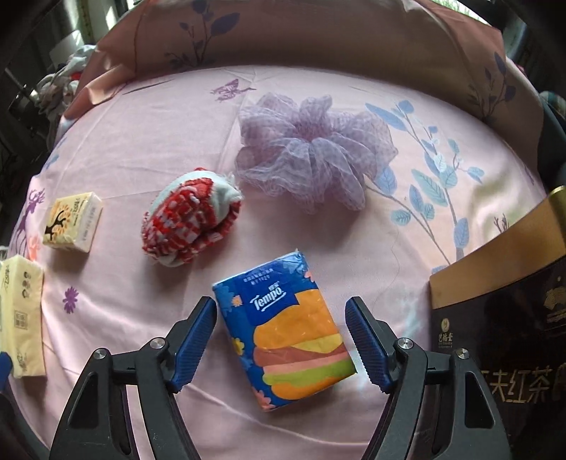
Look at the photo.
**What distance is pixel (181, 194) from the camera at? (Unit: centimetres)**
11.5 centimetres, roughly.

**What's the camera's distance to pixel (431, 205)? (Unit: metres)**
Roughly 0.159 metres from the viewpoint.

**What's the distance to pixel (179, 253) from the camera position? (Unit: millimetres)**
It's about 127 millimetres away.

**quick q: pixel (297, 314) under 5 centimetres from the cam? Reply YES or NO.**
NO.

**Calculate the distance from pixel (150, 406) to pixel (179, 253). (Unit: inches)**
Somewhere around 3.9 inches.

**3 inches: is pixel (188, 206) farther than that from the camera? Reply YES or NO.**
YES.

